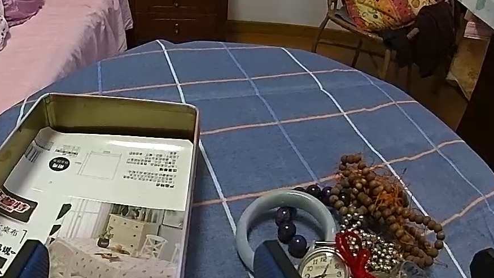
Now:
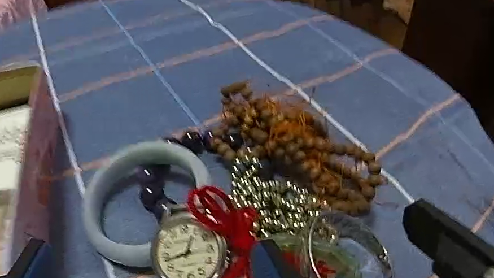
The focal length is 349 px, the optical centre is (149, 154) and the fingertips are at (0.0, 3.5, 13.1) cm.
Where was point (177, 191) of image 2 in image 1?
[301, 229]
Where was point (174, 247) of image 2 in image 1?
[314, 270]
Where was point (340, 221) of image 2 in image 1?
[411, 270]
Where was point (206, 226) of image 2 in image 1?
[341, 259]
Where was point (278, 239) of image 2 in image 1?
[374, 275]
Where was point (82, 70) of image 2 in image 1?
[215, 111]
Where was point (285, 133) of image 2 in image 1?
[384, 200]
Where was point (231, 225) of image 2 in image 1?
[356, 260]
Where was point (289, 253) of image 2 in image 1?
out of view
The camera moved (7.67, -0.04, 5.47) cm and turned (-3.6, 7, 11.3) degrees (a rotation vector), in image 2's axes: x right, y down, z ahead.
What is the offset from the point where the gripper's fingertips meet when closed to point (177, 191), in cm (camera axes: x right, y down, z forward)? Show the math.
In image 1: (301, 229)
Lens distortion: too large to triangulate
Estimated depth ≈ 20.8 cm
Right of the camera = (x - centre x) · depth / focal length = (177 - 149) · 20.8 / 349 = 1.7 cm
Down from the camera = (y - centre y) · depth / focal length = (191 - 154) · 20.8 / 349 = 2.2 cm
From the fingertips = (right, down, depth) - fingertips = (1.7, 2.2, 20.8) - (0.0, 3.5, 13.1) = (1.7, -1.3, 7.7) cm
Between the fingers? no
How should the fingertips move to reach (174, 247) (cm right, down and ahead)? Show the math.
In image 1: (314, 270)
Lens distortion: too large to triangulate
Estimated depth ≈ 14.8 cm
Right of the camera = (x - centre x) · depth / focal length = (174 - 149) · 14.8 / 349 = 1.1 cm
Down from the camera = (y - centre y) · depth / focal length = (247 - 154) · 14.8 / 349 = 3.9 cm
From the fingertips = (right, down, depth) - fingertips = (1.1, 3.9, 14.8) - (0.0, 3.5, 13.1) = (1.1, 0.4, 1.7) cm
Between the fingers? no
